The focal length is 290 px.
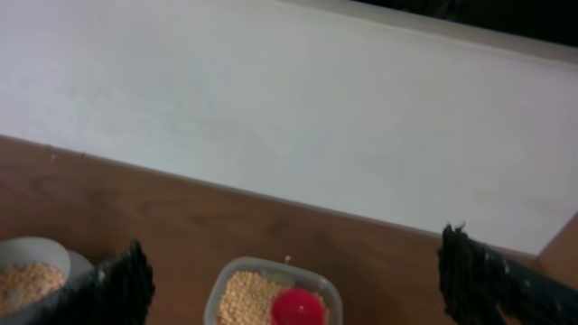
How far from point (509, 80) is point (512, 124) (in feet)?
0.258

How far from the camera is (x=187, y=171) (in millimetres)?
612

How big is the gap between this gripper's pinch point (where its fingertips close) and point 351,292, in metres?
0.424

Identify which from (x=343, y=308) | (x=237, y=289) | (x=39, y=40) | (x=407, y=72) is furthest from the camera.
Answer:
(x=39, y=40)

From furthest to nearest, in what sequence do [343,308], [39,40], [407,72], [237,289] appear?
[39,40] > [407,72] > [343,308] > [237,289]

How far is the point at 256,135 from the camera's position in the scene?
55.1 centimetres

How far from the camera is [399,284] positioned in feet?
1.633

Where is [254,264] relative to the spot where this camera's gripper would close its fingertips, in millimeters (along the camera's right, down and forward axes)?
(-43, 105, 298)

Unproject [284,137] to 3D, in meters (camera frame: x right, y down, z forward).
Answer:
(-0.002, -0.043, 0.548)

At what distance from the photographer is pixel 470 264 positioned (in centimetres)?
7.6

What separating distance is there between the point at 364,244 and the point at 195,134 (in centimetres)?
38.7

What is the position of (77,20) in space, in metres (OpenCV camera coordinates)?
(-0.344, -0.231, 0.477)

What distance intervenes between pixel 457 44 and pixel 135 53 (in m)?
0.522

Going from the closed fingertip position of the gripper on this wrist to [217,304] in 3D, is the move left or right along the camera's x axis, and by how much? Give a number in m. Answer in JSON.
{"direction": "left", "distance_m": 0.081}

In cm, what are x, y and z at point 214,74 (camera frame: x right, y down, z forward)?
(-12.2, -14.7, 49.9)

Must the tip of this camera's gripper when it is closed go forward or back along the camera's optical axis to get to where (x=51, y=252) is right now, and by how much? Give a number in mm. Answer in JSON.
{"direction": "forward", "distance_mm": 260}

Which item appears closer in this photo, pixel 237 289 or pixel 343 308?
pixel 237 289

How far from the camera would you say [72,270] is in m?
0.346

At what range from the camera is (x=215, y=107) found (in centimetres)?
53.0

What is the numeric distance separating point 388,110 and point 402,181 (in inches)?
5.99

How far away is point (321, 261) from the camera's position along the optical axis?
19.93 inches

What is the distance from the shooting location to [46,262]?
0.358 metres

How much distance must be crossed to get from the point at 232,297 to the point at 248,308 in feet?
0.080

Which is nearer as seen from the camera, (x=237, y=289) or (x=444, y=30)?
(x=237, y=289)

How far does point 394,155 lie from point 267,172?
0.805 ft

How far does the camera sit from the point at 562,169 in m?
0.528

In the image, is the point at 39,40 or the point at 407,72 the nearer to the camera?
the point at 407,72
